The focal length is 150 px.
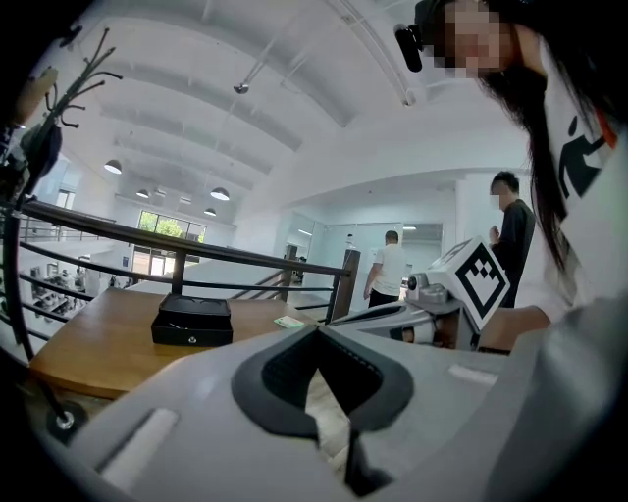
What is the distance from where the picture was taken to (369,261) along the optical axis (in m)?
3.539

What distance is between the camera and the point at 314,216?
4.486 metres

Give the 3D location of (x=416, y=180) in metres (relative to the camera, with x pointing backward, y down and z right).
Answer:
(-1.416, -0.823, 1.167)

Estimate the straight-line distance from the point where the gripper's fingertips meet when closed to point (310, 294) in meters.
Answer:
4.264

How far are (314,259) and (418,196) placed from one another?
3339mm

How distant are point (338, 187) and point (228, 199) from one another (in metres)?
2.964

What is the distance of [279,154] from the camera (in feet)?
11.029

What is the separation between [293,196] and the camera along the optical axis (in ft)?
9.222

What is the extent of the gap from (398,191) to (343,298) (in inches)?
112.15

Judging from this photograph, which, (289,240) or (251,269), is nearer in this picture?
(251,269)

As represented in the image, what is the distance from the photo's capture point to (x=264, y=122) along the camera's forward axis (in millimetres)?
2427

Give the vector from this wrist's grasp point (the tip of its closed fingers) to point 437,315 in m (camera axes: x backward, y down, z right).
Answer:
(-0.009, 0.011, 0.116)

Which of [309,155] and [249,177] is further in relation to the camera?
[249,177]

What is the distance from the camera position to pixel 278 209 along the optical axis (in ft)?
11.593

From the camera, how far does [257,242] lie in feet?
13.109

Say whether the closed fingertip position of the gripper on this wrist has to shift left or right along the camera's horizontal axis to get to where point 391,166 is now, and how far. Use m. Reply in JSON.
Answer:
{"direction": "right", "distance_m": 0.890}

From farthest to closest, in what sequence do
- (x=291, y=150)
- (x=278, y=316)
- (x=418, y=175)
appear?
(x=291, y=150)
(x=418, y=175)
(x=278, y=316)

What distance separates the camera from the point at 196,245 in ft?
2.237

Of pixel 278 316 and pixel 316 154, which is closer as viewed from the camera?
pixel 278 316

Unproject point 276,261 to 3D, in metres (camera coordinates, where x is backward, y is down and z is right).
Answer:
(-1.050, 0.066, -0.281)

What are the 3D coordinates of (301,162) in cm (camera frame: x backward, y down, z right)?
(-286.6, -191.8, -28.3)

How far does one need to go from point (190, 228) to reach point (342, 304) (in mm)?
5862

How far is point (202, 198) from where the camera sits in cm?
457.5

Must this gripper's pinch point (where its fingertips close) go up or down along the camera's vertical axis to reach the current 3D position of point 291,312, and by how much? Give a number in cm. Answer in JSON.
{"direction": "down", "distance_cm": 29.7}

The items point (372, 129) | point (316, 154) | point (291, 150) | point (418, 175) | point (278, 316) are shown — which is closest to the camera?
point (278, 316)

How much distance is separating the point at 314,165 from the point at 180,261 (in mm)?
2625

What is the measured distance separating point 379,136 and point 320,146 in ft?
4.158
